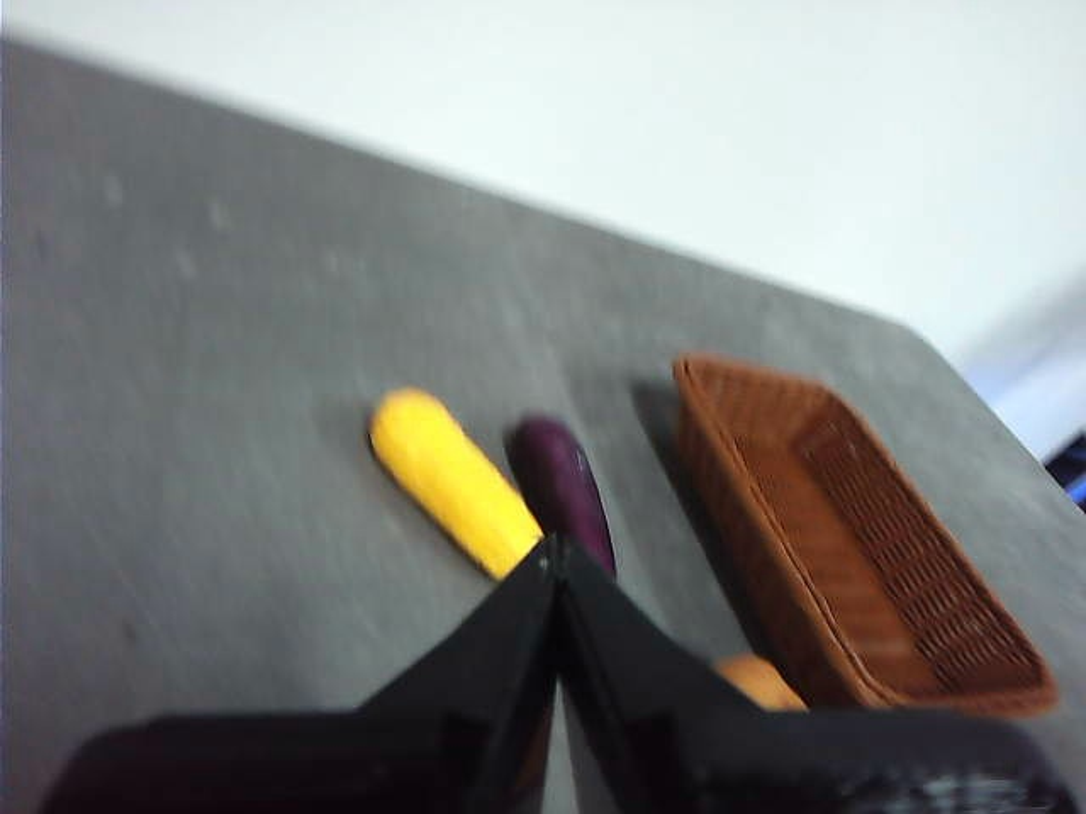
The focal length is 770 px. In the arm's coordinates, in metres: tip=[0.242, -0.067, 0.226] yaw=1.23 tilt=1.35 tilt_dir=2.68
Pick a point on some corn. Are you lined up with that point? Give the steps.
Corn: at (447, 479)
Going straight down, the gripper lands: below the image
Offset right in the image ≈ 0.023 m
Offset up in the image ≈ 0.217 m
Image right, in the arm's axes = (cos(yaw), sin(yaw)) = (cos(1.23), sin(1.23)) = (0.334, 0.942)
Image up, in the arm's axes = (-sin(yaw), cos(yaw)) = (-0.942, 0.334)
Move = offset right × image right + offset up × image up = 0.023 × (0.334, 0.942) + 0.217 × (-0.942, 0.334) = (-0.197, 0.094) m
Goal = tip + move = (0.242, -0.067) + (-0.197, 0.094) = (0.045, 0.027) m
Length of the move = √((-0.197)² + 0.094²) = 0.218 m
Lined up (within 0.02 m)? 0.218 ≥ 0.02, so no
